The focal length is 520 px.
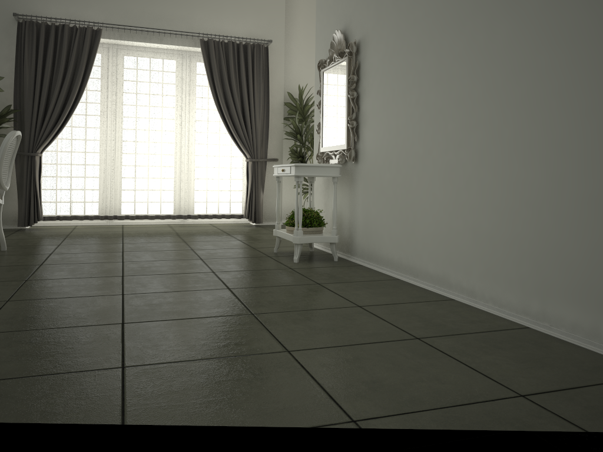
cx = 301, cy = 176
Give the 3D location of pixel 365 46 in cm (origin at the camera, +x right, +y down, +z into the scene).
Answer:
(52, -105, 421)

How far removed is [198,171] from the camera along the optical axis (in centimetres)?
720

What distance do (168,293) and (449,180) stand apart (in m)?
1.78

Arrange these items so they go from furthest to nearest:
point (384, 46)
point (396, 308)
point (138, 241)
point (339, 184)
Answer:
point (138, 241) → point (339, 184) → point (384, 46) → point (396, 308)

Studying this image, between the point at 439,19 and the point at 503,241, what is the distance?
1.43 meters

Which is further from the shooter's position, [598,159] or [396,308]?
[396,308]

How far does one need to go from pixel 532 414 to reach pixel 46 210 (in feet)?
21.0

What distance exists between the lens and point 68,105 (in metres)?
6.49

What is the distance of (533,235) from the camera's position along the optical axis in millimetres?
2461

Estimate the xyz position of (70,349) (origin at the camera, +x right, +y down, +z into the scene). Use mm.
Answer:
(-903, 674, 2030)

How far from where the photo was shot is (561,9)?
2.32 m

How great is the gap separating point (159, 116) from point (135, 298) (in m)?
4.61

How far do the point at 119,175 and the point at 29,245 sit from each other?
2.01 meters

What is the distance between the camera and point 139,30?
6991 mm

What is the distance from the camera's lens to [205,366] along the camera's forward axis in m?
1.87

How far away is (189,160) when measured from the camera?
7248mm

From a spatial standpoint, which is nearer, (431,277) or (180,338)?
(180,338)

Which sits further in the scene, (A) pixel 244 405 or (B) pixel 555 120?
(B) pixel 555 120

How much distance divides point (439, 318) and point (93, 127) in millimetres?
5566

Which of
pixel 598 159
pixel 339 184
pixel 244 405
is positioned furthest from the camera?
pixel 339 184

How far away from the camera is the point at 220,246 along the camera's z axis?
16.9ft

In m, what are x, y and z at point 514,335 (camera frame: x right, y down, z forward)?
(0.94, 0.70, 2.31)

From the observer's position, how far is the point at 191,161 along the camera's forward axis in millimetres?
7270
